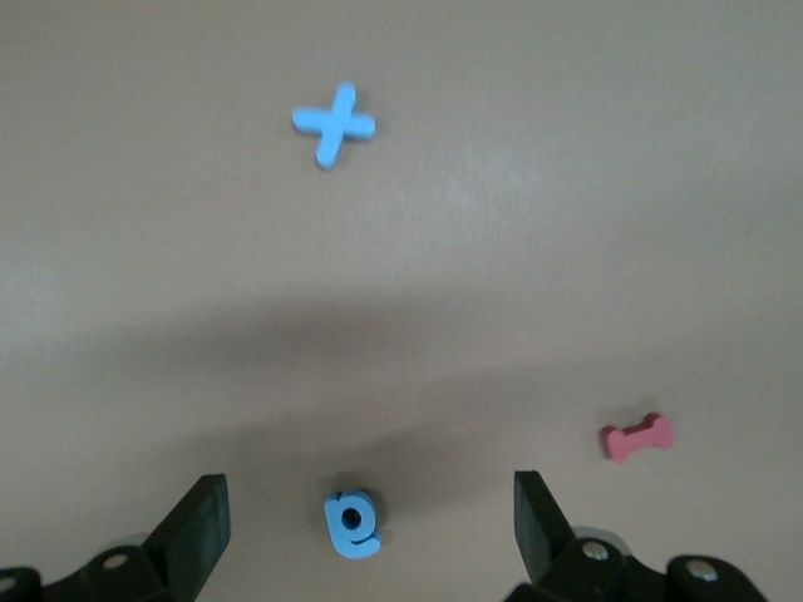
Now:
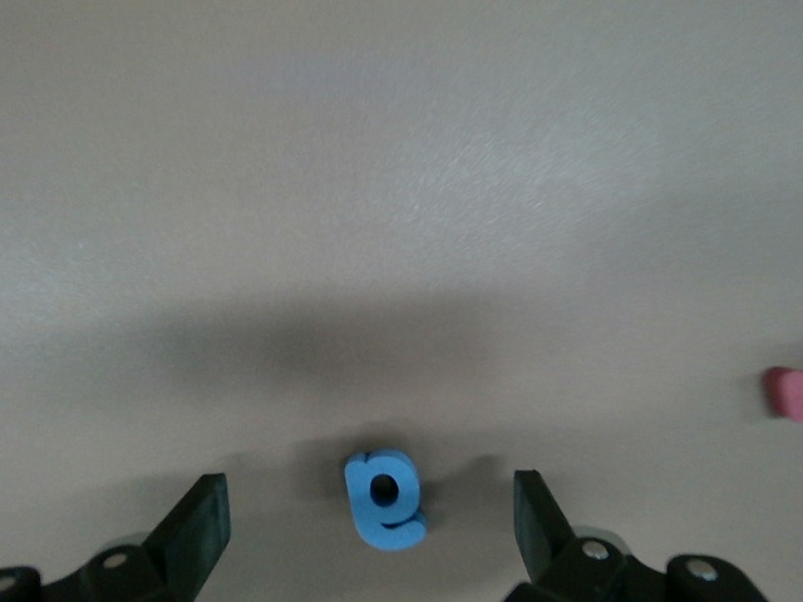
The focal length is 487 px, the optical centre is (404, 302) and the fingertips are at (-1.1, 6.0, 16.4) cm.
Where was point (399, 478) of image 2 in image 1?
[361, 510]
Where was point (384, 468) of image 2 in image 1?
[351, 504]
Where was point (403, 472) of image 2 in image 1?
[363, 506]
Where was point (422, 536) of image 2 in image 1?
[378, 548]
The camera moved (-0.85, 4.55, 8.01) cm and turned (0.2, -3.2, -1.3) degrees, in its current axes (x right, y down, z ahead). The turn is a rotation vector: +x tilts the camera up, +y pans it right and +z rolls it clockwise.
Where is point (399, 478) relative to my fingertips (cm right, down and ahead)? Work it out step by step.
Match in image 1: (361, 510)
Lens distortion: small
With the camera's turn undone = (361, 510) rotated by (-0.2, 3.2, 1.3) degrees = (384, 511)
Disparity in y = 511 - 478 = 33 px
Pixels from centre = 511 - 302 = 209 px
Depth = (focal length * move down - pixels from centre * move ahead) / disparity = (487 * 4.55 - 209 * 8.01) / 33 = (2215.85 - 1674.09) / 33 = 541.76 / 33 = 16.4 cm
Right of the camera = (x - centre x) * depth / focal length = (399 - 404) * 16.4 / 487 = -0.2 cm
Down from the camera = (y - centre y) * depth / focal length = (478 - 302) * 16.4 / 487 = 5.9 cm
From the fingertips = (right, down, depth) - fingertips = (-0.2, 5.9, 16.4) - (-1.1, 6.0, 16.4) = (0.9, -0.1, 0.0) cm
Between the fingers? yes
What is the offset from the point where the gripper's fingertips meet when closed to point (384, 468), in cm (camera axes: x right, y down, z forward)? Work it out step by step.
Match in image 1: (351, 504)
Lens distortion: small
With the camera's turn undone = (351, 504) rotated by (-0.2, 3.2, 1.3) degrees = (374, 504)
Disparity in y = 504 - 468 = 36 px
Pixels from centre = 504 - 302 = 202 px
Depth = (focal length * move down - pixels from centre * move ahead) / disparity = (487 * 4.55 - 202 * 8.01) / 36 = (2215.85 - 1618.02) / 36 = 597.83 / 36 = 16.6 cm
Right of the camera = (x - centre x) * depth / focal length = (384 - 404) * 16.6 / 487 = -0.7 cm
Down from the camera = (y - centre y) * depth / focal length = (468 - 302) * 16.6 / 487 = 5.7 cm
From the fingertips = (right, down, depth) - fingertips = (-0.7, 5.7, 16.6) - (-1.1, 6.0, 16.4) = (0.4, -0.3, 0.2) cm
Between the fingers? yes
